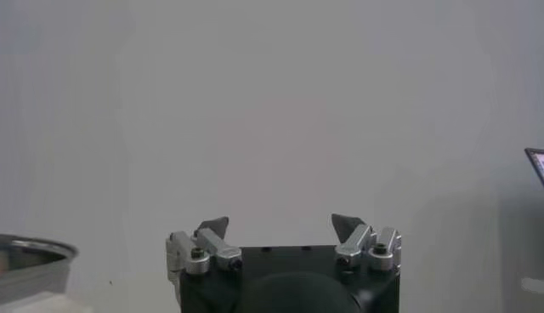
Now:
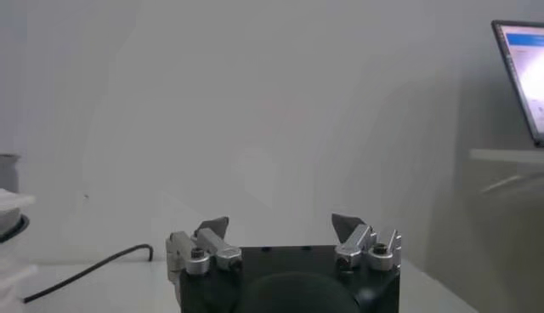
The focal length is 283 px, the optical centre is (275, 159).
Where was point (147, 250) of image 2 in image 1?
out of view
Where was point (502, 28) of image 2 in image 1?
[537, 156]
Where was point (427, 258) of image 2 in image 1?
out of view
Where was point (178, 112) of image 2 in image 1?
[218, 206]
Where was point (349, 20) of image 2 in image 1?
[386, 135]
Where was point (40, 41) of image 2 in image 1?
[109, 132]
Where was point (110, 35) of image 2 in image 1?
[170, 131]
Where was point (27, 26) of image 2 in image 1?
[102, 119]
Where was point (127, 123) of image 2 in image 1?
[168, 212]
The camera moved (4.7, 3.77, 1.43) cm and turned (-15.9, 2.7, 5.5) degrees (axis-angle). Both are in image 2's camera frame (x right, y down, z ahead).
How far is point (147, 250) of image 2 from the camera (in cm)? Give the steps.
Same point in image 1: out of view, so can't triangulate
Estimated depth ≈ 54.5 cm
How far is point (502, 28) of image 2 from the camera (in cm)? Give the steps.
Same point in image 1: (537, 156)
Lens distortion: small
Corrected for the turn = (537, 156) rotated by (15.9, -2.7, -5.5) degrees = (521, 52)
Disparity in y = 52 - 28 = 24 px
Pixels from centre = 52 - 159 = -107 px
Depth = (focal length · move down - pixels from centre · move ahead) / disparity = (283 · 3.77 - (-107) · 1.43) / 24 = (1066.91 - (-153.01)) / 24 = 1219.92 / 24 = 50.8 cm
